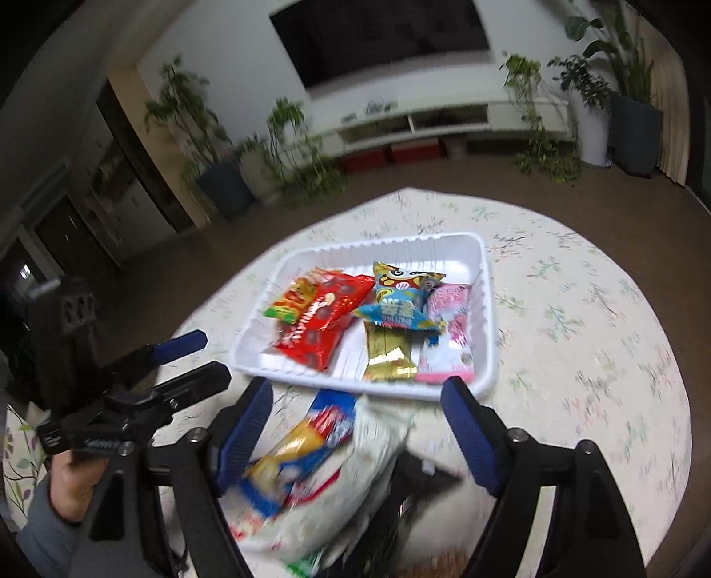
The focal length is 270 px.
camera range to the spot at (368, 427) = 0.6 feet
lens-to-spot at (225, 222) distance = 7.5 feet
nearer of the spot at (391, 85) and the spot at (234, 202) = the spot at (391, 85)
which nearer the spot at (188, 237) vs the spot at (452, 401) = the spot at (452, 401)
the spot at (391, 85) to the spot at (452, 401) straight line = 6.7 feet
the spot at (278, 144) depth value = 5.7 feet
